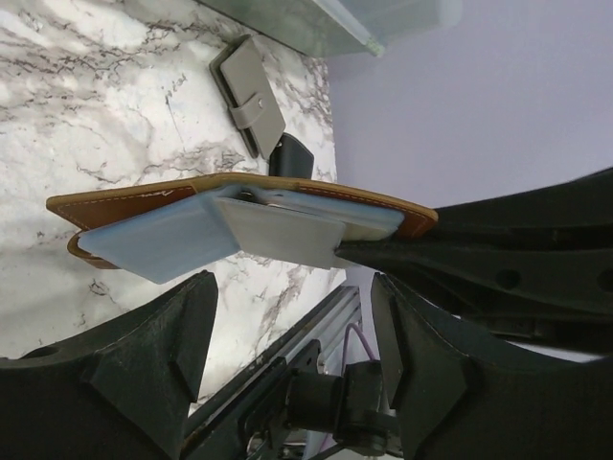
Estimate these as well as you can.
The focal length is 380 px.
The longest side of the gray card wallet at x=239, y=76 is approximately 10.7 cm.
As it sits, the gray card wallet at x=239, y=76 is 2.4 cm tall.
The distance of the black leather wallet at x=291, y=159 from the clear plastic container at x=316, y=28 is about 14.5 cm.
